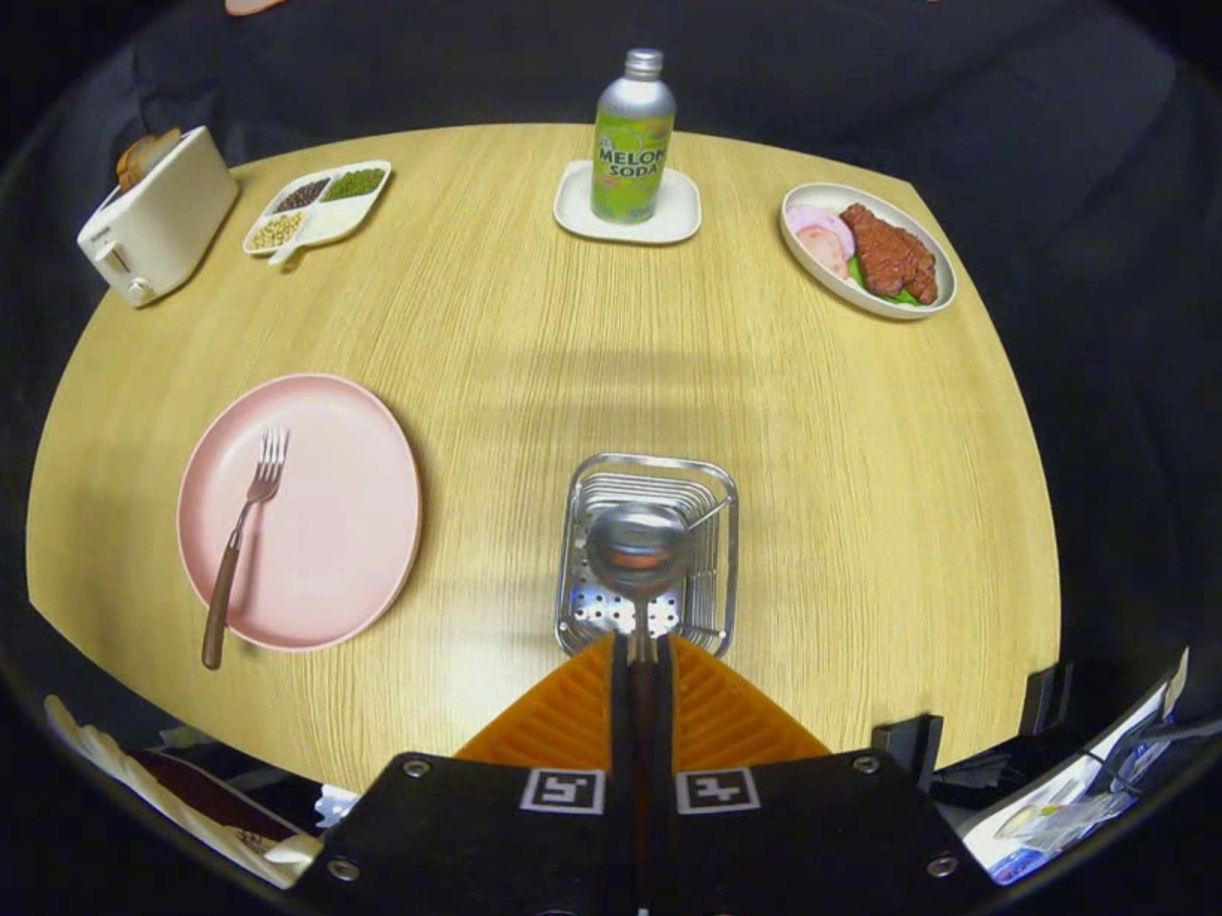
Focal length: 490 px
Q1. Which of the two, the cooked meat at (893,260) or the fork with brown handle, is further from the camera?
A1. The cooked meat.

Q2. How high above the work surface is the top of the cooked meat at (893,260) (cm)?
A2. 3.8cm.

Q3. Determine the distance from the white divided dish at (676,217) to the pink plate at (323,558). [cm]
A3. 42.5cm.

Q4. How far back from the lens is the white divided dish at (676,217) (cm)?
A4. 40.5cm.

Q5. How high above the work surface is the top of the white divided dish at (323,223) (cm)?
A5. 2.6cm.

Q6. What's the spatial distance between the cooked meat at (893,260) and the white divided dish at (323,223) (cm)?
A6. 55.0cm.

